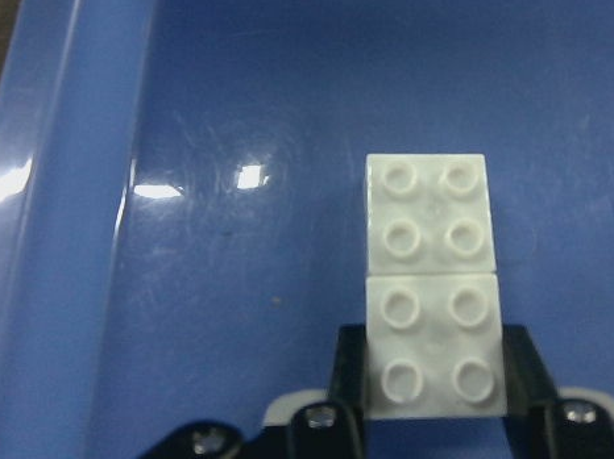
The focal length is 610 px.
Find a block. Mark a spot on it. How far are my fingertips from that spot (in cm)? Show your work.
Where the fingertips would meet: pixel (432, 363), depth ≈ 16.0 cm
Block: pixel (430, 228), depth ≈ 15.5 cm
Forward = object depth − fingertip depth = 15.5 − 16.0 = -0.5 cm
Right of the fingertips ≈ -0.1 cm
Down from the fingertips ≈ -3.6 cm
Straight-line distance = √(forward² + right² + down²) = √((-0.5)² + (-0.1)² + (-3.6)²) = 3.6 cm
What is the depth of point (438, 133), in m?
0.189
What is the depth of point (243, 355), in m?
0.158
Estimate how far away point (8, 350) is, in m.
0.131
